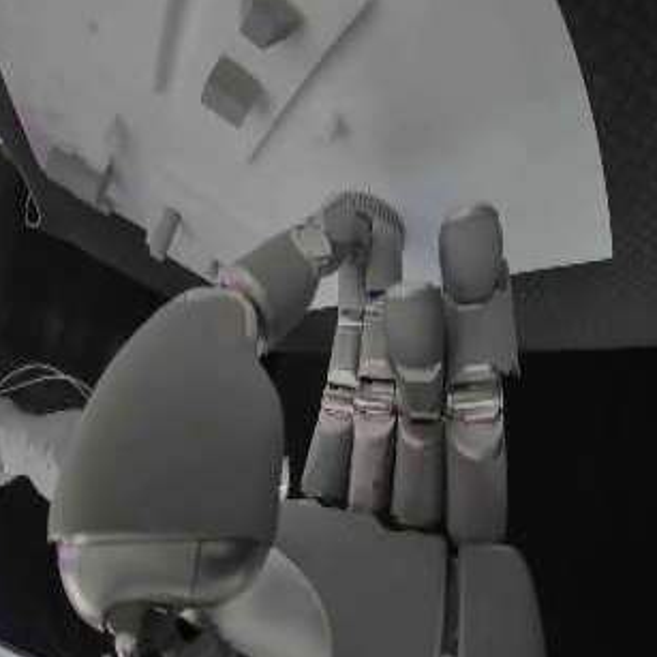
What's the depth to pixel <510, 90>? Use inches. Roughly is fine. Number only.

4

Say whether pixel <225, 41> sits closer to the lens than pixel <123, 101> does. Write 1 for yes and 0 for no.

1

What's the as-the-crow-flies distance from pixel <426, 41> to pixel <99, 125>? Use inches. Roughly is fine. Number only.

8

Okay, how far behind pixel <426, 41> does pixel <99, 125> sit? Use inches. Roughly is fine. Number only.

2

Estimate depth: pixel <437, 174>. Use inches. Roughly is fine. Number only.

5

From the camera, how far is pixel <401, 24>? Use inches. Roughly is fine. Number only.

3

